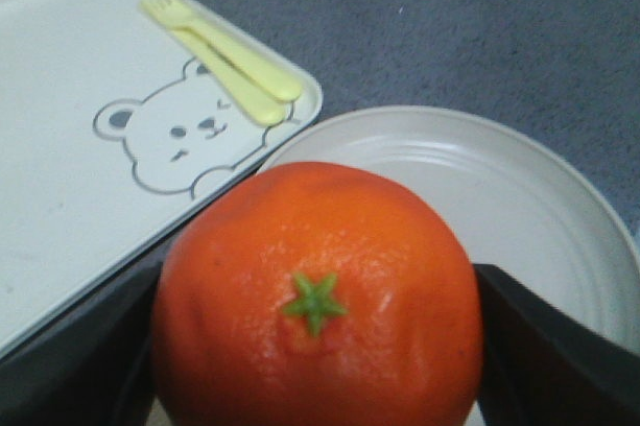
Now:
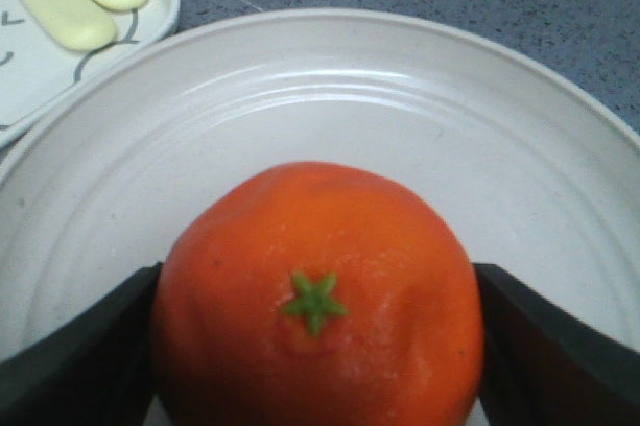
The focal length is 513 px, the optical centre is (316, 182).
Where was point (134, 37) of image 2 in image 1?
[293, 118]
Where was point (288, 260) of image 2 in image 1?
moved
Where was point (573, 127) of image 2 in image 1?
[560, 183]
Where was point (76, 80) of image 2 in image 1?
[263, 143]
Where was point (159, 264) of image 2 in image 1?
on the gripper
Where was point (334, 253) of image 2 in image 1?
moved
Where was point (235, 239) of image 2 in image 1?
moved
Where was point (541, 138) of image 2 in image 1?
[540, 189]
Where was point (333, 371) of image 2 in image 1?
moved
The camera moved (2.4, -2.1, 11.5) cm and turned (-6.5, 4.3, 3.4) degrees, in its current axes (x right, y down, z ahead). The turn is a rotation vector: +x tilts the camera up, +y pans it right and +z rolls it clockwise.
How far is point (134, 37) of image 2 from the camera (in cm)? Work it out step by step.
Same point in image 1: (293, 118)
Lens distortion: small
Corrected for the turn = (293, 118) rotated by (6.5, -4.3, -3.4) degrees = (248, 60)
Disparity in x = 248 - 134 = 114 px
Pixels from centre = 248 - 316 = -68 px
Depth = (focal length * move right - pixels from centre * move ahead) / disparity = (513 * 2.4 - (-68) * 11.5) / 114 = (1231.2 - (-782)) / 114 = 2013.2 / 114 = 17.7 cm
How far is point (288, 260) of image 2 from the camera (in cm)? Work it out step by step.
Same point in image 1: it moved, so can't triangulate
Depth ≈ 8.4 cm
